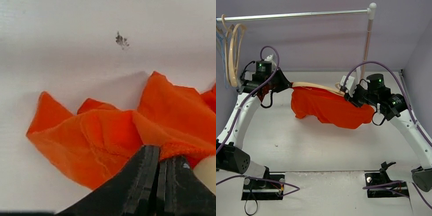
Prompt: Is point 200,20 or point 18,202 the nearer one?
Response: The nearer one is point 18,202.

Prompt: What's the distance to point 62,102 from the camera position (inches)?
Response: Estimated at 16.1 inches.

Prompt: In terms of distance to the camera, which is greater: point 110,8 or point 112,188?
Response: Point 110,8 is more distant.

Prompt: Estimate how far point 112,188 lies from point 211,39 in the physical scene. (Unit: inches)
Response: Just about 16.8 inches.

